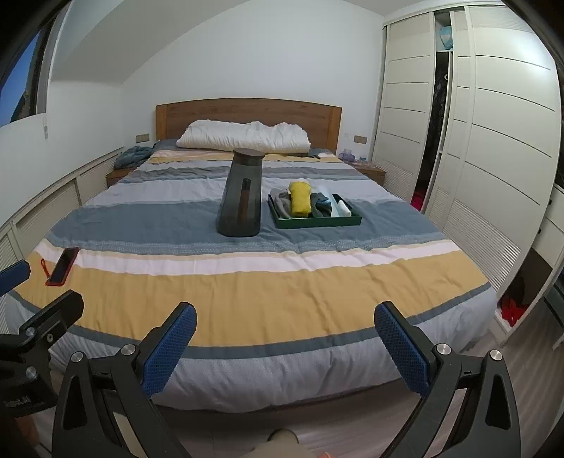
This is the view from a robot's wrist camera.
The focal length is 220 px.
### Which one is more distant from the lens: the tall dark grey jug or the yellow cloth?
the yellow cloth

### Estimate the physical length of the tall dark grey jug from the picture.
25 centimeters, roughly.

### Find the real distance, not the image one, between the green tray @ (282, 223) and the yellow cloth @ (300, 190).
About 16 centimeters, straight-line.

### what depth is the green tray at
Depth: 68 centimeters.

